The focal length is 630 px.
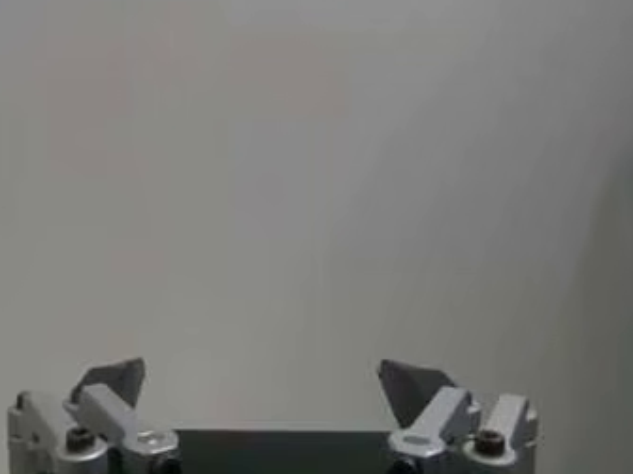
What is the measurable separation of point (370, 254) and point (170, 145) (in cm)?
23.8

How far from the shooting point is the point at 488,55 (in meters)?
0.714

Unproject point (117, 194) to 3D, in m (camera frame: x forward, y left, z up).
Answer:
(0.623, 0.206, 0.044)

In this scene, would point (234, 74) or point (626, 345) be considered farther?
point (626, 345)

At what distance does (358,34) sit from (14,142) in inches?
15.13

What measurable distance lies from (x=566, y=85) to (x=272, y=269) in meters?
0.386

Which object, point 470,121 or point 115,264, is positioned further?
point 470,121

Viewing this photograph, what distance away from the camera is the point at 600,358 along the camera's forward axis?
2.324 ft

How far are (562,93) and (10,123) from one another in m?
0.597

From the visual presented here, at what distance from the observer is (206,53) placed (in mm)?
654

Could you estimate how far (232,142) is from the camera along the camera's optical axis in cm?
65.1

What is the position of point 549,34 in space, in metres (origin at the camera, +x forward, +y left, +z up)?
(0.730, -0.255, 0.225)

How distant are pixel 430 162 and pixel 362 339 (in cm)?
20.2

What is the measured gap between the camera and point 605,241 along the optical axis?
2.363 ft

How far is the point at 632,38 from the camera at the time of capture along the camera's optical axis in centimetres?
74.8

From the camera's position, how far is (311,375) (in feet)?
2.123

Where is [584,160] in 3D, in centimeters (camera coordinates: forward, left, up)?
(72.4, -28.9, 8.4)

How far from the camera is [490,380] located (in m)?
0.684

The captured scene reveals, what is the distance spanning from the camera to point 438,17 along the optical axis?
707 millimetres

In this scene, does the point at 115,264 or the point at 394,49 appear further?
the point at 394,49

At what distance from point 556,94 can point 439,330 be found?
29.2cm
